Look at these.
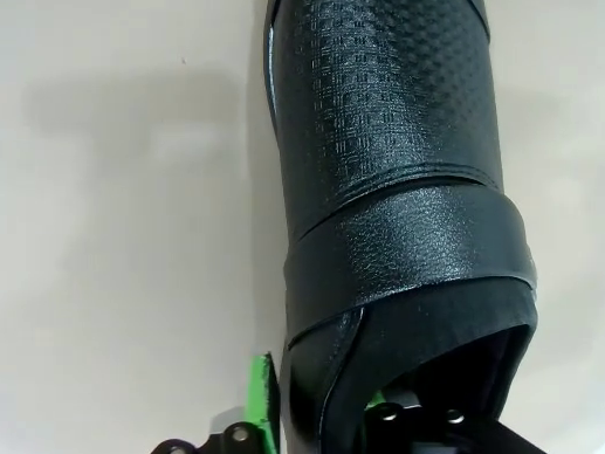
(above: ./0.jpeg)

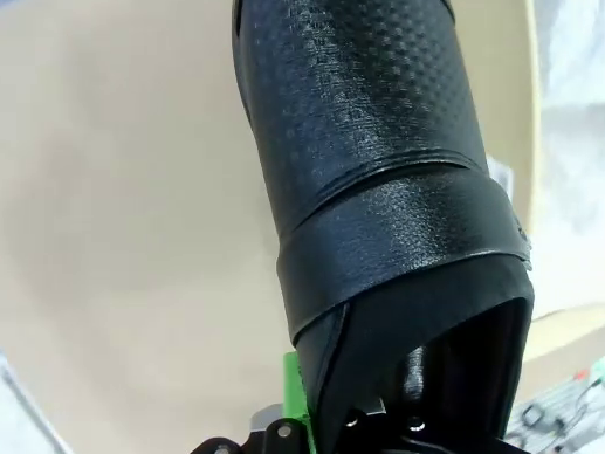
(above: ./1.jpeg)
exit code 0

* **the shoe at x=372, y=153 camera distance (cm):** 9.6
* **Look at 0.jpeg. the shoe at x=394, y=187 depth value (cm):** 9.9
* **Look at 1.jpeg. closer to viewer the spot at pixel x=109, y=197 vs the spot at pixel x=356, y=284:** spot at pixel x=356, y=284
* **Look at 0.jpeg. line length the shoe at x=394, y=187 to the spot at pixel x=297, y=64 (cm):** 4.5
